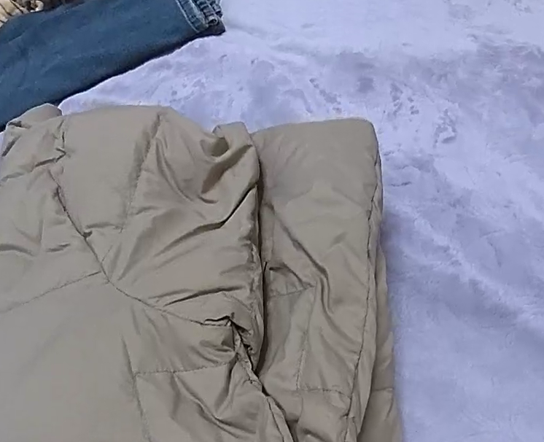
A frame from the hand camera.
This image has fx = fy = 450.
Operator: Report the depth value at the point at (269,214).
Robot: 253mm
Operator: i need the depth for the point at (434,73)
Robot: 446mm
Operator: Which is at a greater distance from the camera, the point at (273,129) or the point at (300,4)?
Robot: the point at (300,4)
